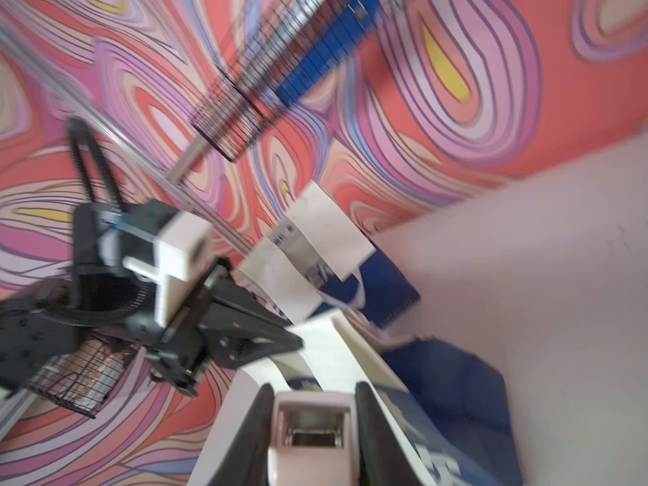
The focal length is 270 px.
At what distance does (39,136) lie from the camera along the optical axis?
25.64 inches

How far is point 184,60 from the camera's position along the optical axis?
57.8 cm

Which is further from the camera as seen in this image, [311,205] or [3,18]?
[3,18]

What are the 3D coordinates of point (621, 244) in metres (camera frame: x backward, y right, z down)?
(-0.355, 0.379, 0.001)

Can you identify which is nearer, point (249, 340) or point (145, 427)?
point (249, 340)

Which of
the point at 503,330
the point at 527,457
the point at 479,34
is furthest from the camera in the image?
the point at 479,34

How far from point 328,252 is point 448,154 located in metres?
0.323

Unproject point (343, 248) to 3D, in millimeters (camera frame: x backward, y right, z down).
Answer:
(-431, 30, 8)

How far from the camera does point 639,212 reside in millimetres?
364

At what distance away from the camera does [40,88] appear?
2.222ft

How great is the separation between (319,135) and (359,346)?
0.508m

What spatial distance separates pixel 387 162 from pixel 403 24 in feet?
0.762

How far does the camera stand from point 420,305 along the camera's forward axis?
1.649 feet

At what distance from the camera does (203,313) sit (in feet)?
0.719

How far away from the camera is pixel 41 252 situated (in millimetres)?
598

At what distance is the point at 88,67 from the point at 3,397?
0.756m

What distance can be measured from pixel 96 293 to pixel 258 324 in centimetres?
15.5

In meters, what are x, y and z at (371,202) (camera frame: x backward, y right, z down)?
(-0.689, 0.117, -0.095)

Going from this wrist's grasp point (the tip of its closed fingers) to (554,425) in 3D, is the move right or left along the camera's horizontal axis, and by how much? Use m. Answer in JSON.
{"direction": "right", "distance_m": 0.245}

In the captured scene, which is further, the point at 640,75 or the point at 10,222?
the point at 10,222

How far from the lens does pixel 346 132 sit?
58.6 cm

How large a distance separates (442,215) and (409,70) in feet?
0.936

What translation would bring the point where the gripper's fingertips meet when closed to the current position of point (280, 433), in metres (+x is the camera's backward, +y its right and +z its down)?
(0.011, -0.012, 0.004)

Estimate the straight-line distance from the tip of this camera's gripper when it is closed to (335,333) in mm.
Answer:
102

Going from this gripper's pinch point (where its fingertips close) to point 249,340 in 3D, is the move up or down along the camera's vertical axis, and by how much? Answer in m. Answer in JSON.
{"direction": "down", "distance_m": 0.031}

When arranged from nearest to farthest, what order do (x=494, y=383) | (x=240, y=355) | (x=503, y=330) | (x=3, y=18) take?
(x=240, y=355) < (x=494, y=383) < (x=503, y=330) < (x=3, y=18)

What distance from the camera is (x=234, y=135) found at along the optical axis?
652 mm
